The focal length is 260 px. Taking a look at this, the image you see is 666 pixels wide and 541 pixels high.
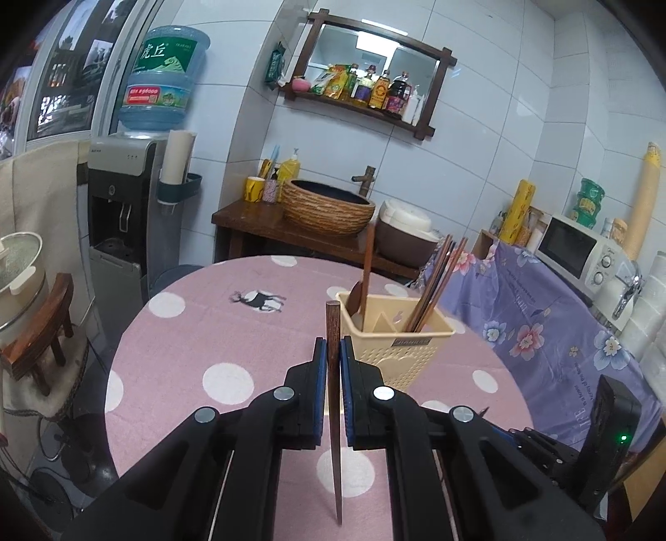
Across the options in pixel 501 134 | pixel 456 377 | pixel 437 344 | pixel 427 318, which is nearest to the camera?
pixel 437 344

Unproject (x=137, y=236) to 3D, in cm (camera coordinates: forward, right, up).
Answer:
(64.7, -64.4, 14.1)

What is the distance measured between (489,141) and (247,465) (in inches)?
61.73

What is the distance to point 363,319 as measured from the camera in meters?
0.295

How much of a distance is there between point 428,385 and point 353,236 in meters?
0.710

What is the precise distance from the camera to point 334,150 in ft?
3.759

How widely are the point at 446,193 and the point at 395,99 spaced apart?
22.51 inches

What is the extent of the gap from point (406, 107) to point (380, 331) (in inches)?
43.74

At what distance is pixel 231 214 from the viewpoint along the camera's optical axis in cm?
86.8

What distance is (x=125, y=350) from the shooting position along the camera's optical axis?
269 mm

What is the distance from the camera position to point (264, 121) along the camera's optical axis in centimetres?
99.2

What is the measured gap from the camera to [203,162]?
799 millimetres

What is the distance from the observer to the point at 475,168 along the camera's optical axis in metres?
1.150

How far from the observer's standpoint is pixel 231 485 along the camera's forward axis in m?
0.039

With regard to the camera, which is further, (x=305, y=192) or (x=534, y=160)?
(x=534, y=160)

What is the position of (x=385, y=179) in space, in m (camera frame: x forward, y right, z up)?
(1.210, 0.264, 0.508)

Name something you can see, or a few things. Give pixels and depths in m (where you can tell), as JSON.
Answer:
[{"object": "water dispenser", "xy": [125, 216]}, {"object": "woven basin", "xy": [329, 208], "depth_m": 0.856}, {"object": "microwave", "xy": [583, 254]}, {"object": "dark wooden chopstick", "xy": [333, 416]}, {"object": "wooden spoon", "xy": [366, 270]}, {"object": "purple floral cloth", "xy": [541, 333], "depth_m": 0.693}]
